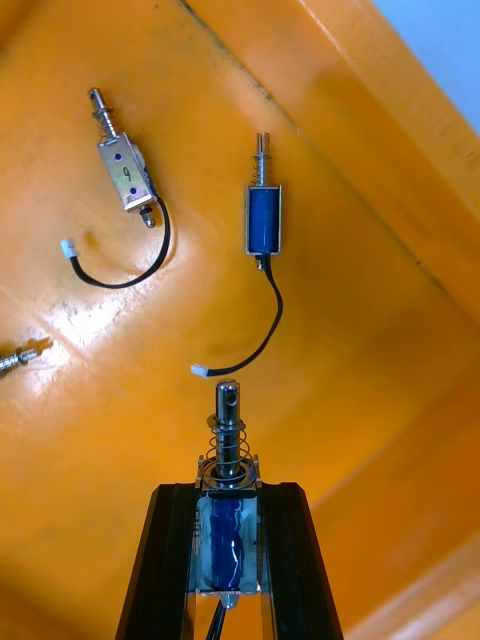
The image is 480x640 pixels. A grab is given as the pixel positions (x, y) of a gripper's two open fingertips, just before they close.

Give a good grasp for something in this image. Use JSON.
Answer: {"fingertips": [[225, 228], [292, 249]]}

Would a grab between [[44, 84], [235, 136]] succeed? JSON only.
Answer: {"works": false, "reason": "blocked"}

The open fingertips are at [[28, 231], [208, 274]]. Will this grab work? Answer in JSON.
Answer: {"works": true}

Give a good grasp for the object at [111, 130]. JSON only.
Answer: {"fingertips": [[85, 185], [200, 213]]}

